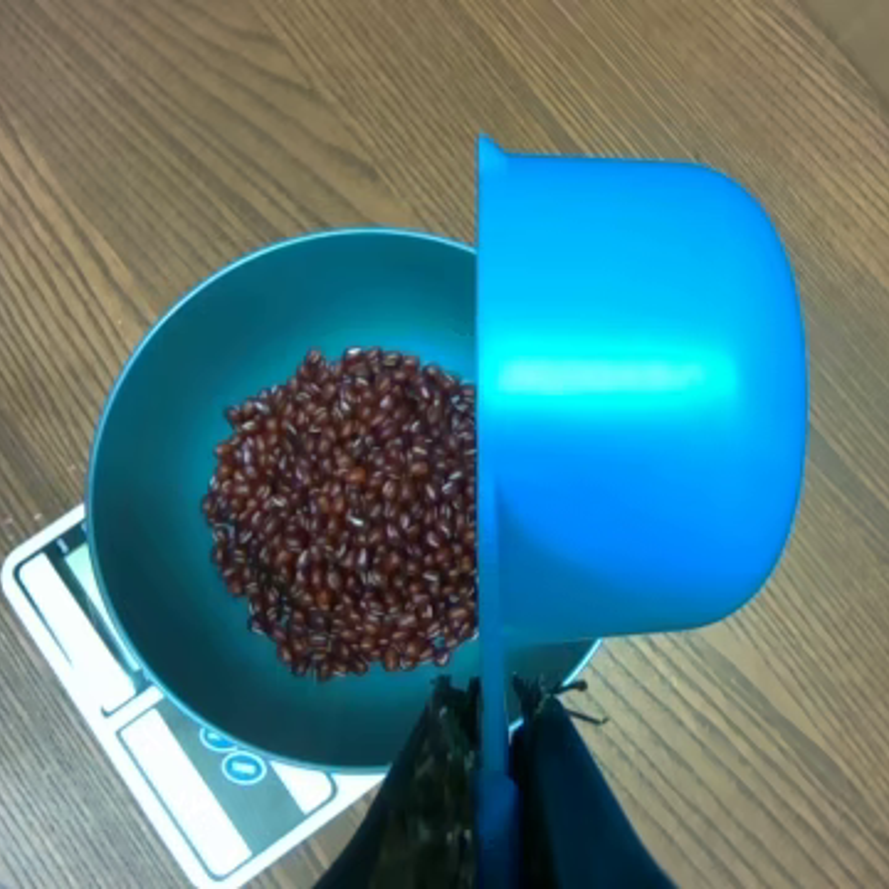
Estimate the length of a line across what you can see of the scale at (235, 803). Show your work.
True size ≈ 15.2 cm
Opposite edges: (3, 573), (300, 841)
Apparent size = sqrt((300 - 3)^2 + (841 - 573)^2) = 400 px
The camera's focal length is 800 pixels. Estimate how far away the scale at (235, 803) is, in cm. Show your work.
Depth = focal length * true size / apparent size = 800 * 15.2 / 400 = 30.4 cm
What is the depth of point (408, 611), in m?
0.286
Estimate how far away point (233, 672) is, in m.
0.263
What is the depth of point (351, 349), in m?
0.309
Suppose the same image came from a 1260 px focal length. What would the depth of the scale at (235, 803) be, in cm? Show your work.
Depth = focal length * true size / apparent size = 1260 * 15.2 / 400 = 47.9 cm
